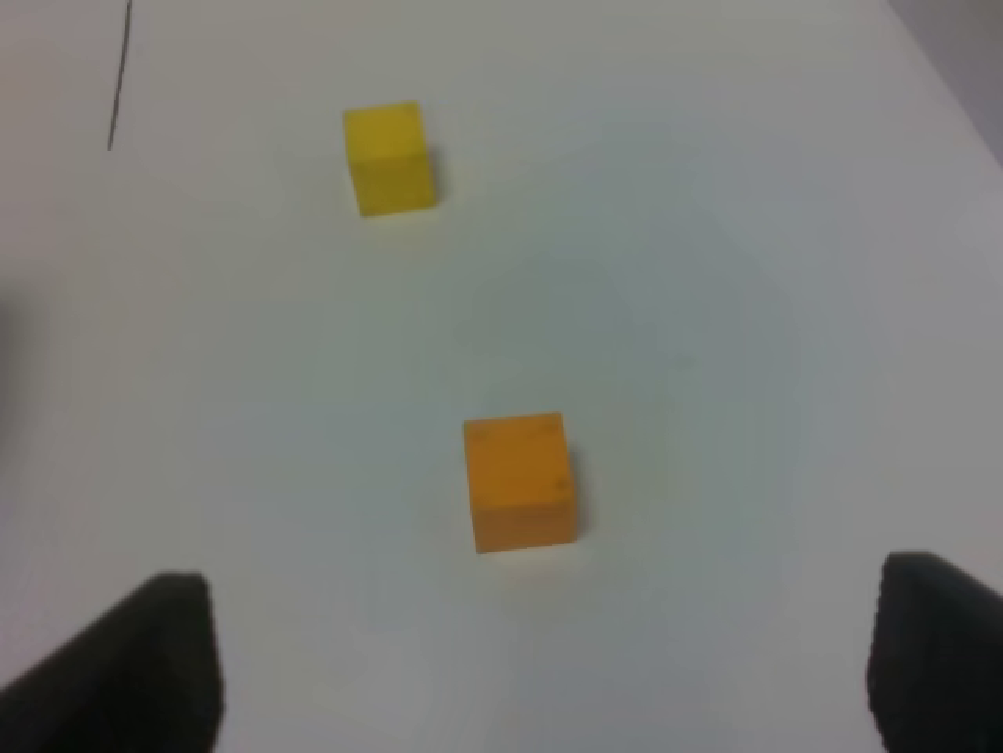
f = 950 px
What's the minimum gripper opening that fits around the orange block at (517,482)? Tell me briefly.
The breadth of the orange block at (517,482) is about 4.0 cm.
